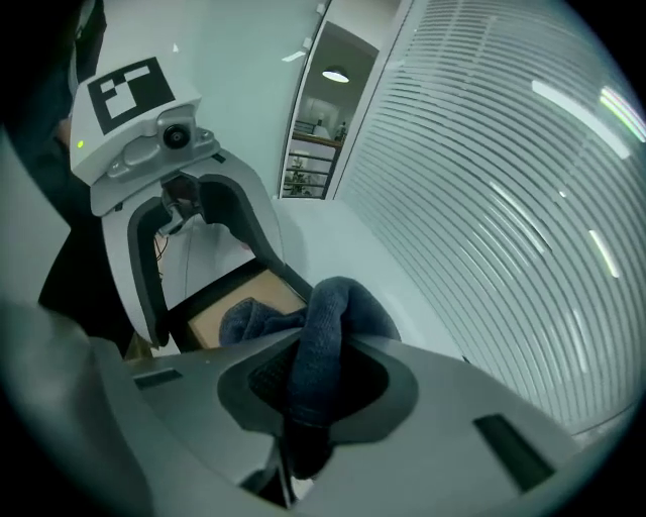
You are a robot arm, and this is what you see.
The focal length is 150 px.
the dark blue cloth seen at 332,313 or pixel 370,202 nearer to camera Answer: the dark blue cloth seen at 332,313
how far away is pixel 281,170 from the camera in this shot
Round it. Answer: 110 cm
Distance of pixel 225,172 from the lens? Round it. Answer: 8 cm
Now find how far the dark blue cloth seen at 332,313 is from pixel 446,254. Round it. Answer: 33 cm
